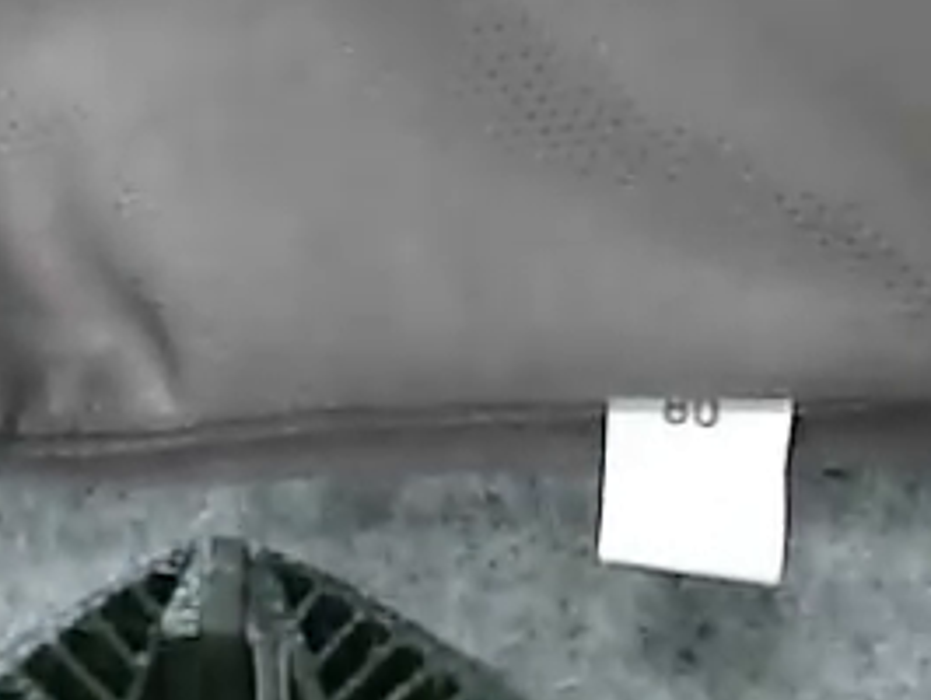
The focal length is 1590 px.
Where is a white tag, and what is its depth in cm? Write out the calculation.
Location: (698, 484)
Opposite edges: (599, 483), (784, 493)
Apparent span = √((784 − 599)² + (493 − 483)²) = 185 px
Physical span ≈ 1.4 cm
Depth = focal length × physical span ÷ apparent span = 1590 × 1.4 ÷ 185 = 12.0 cm
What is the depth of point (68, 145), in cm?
13.3
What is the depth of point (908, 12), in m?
0.135
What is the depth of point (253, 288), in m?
0.131
